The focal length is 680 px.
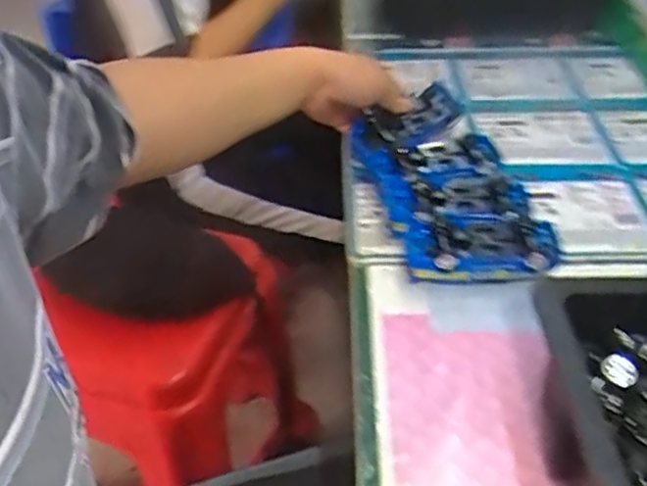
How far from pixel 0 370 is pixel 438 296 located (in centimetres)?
39.8

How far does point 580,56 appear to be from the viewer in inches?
39.01

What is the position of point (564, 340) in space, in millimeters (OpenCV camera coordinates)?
(152, 62, 428)

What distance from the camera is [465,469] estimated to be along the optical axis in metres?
0.458

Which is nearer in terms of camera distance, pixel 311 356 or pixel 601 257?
pixel 601 257

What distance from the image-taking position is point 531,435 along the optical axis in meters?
0.479

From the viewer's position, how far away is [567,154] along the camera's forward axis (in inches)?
30.24

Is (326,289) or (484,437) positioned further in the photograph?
(326,289)

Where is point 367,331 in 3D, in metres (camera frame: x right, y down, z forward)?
(0.036, 0.073, 0.556)

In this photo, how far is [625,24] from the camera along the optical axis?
1.081m

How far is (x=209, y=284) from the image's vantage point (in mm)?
902

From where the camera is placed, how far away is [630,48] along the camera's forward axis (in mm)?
1048

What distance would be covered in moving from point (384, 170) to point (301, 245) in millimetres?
617

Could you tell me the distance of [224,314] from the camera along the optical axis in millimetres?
878

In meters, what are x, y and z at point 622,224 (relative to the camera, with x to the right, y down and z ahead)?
(0.294, -0.018, 0.666)

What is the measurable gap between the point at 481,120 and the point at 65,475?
25.91 inches

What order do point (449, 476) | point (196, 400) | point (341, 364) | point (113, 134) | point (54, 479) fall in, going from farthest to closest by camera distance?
point (341, 364), point (196, 400), point (113, 134), point (449, 476), point (54, 479)

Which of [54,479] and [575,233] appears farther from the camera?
[575,233]

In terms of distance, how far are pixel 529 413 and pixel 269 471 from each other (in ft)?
0.774

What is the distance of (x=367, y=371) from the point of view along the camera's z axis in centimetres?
52.5

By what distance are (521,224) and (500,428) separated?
0.209 metres

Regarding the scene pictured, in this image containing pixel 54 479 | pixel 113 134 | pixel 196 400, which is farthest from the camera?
pixel 196 400

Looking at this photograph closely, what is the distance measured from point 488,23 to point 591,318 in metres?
0.930
